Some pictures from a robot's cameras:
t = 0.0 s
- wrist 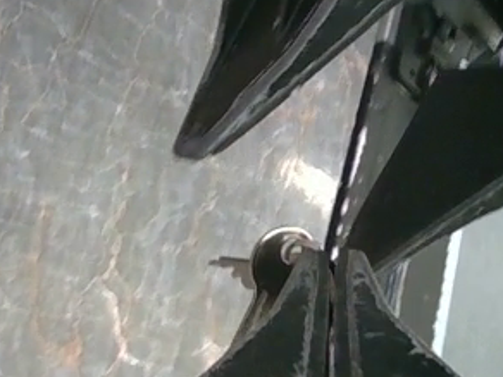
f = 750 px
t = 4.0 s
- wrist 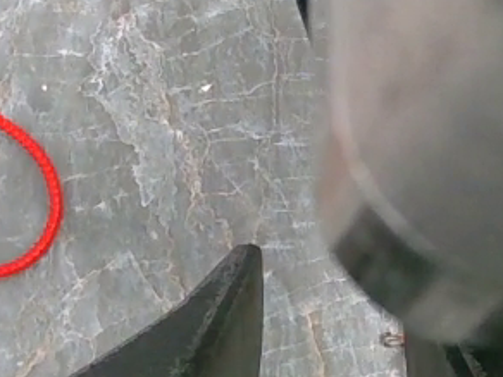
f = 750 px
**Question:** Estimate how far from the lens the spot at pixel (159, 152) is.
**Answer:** 34.2 cm

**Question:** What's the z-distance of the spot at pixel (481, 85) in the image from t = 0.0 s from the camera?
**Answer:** 22.0 cm

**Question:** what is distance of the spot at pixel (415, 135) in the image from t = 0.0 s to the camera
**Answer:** 22.8 cm

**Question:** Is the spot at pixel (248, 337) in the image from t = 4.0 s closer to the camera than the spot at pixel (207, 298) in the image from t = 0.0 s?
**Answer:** yep

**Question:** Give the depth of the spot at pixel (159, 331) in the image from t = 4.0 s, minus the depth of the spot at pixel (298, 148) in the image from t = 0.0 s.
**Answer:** -36.0 cm

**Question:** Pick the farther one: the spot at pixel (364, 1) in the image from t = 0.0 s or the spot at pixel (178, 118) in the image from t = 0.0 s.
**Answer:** the spot at pixel (178, 118) in the image from t = 0.0 s

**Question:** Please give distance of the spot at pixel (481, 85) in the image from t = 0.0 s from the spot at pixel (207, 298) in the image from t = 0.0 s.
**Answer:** 22.2 cm

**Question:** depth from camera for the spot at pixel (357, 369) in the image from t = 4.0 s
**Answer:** 30.4 cm

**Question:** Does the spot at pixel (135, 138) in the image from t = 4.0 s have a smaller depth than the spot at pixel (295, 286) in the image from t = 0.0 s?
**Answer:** nope

